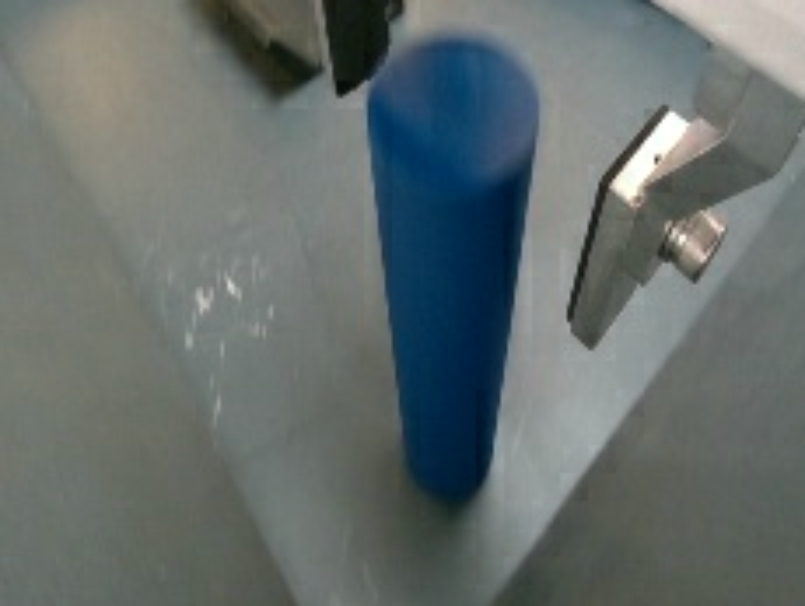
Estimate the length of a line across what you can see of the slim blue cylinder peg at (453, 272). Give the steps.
Real span ~ 14.9 cm
Endpoints: (453, 36), (453, 499)
Span in the image = 499 - 36 = 463 px
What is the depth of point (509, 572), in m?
0.223
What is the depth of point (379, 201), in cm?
13.3
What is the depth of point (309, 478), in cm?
24.1
